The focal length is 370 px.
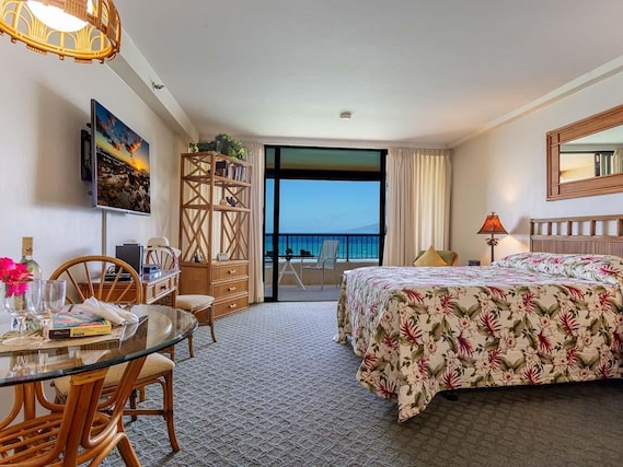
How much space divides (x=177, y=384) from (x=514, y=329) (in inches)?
89.9

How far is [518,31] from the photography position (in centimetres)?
257

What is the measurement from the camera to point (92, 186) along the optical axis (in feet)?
7.97

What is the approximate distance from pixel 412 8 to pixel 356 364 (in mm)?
2619

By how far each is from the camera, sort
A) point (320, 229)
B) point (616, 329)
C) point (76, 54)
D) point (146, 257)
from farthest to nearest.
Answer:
1. point (320, 229)
2. point (146, 257)
3. point (616, 329)
4. point (76, 54)

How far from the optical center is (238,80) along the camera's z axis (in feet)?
11.6

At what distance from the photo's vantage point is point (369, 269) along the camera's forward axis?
3.40 metres

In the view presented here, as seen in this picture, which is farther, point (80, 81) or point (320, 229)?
point (320, 229)

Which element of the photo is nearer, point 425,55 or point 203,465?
point 203,465

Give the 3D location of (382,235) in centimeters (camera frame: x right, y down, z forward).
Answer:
(114, 4, 595)

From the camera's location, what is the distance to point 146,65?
3.20 metres

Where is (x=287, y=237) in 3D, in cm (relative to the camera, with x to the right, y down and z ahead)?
(-55, 10, 865)

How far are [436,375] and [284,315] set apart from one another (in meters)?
2.89

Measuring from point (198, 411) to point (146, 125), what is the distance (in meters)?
2.91

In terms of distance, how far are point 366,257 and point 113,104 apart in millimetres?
6685

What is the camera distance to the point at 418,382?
82.7 inches

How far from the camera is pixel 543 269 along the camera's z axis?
3.06 m

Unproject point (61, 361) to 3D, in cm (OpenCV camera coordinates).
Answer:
(-68, 35, 103)

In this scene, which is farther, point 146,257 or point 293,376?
point 146,257

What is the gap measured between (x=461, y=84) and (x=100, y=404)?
12.2 ft

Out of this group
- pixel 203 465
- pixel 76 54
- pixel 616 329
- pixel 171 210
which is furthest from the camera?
pixel 171 210

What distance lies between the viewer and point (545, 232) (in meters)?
3.83

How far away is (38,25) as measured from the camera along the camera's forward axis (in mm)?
1350
